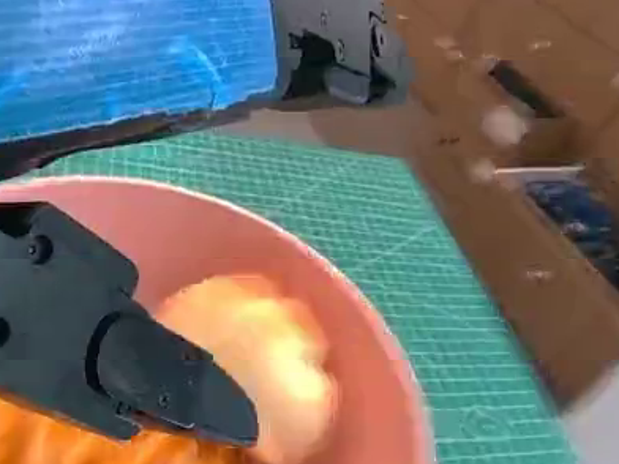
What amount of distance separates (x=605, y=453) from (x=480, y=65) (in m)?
1.225

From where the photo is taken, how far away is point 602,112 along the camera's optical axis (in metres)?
1.739

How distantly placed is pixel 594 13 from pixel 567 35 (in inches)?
3.75

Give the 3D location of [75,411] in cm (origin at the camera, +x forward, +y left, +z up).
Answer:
(10.3, 4.0, -3.0)

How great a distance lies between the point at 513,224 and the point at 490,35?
2.501ft

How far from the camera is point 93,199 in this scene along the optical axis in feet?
0.845

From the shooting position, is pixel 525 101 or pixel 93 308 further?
pixel 525 101

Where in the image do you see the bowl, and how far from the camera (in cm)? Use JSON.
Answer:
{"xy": [397, 463], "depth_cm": 23.1}

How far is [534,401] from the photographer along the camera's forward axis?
1.316 feet

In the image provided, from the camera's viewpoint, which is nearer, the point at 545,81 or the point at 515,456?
the point at 515,456

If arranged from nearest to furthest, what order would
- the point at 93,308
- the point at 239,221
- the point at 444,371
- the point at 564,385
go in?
the point at 93,308 → the point at 239,221 → the point at 444,371 → the point at 564,385

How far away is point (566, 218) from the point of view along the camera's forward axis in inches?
63.55

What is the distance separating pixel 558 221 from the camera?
1.604m

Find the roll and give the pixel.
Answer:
(258,359)

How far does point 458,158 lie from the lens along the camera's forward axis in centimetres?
190.5

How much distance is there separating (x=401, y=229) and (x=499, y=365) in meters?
0.132

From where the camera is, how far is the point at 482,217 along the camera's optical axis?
168.9cm

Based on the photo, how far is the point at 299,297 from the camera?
10.77 inches

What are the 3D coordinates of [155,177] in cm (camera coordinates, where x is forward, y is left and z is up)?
(43.5, 11.0, 3.9)
